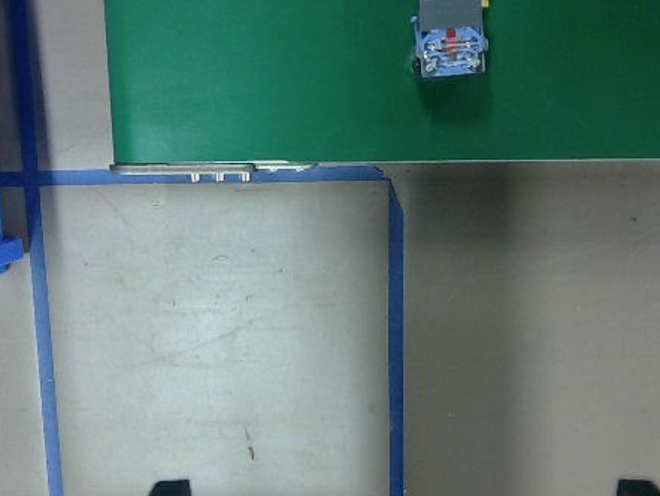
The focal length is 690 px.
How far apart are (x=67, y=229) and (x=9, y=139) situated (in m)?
0.07

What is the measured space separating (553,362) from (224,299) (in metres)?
0.23

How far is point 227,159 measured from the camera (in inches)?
15.12

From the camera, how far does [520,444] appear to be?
1.588ft

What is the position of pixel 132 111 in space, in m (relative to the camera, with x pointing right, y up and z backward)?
(-0.108, 0.075, -0.382)

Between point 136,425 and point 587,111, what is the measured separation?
1.171 ft

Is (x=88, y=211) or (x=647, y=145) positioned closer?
(x=647, y=145)

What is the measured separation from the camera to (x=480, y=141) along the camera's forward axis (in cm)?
38.0

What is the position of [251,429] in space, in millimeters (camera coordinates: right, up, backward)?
(-54, -126, -485)

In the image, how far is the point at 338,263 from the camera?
0.47 metres

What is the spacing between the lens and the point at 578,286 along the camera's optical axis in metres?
0.47

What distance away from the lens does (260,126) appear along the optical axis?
0.38 metres

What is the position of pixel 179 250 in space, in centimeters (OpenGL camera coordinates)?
(-10.0, -0.1, -46.6)

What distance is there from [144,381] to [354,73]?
0.26 meters

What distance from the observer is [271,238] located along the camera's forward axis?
1.523 ft

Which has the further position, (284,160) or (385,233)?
(385,233)

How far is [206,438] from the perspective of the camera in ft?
1.60

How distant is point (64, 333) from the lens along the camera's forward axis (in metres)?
0.48

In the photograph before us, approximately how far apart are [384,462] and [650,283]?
0.727 ft

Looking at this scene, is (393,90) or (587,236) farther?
(587,236)

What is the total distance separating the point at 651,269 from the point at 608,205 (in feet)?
0.18
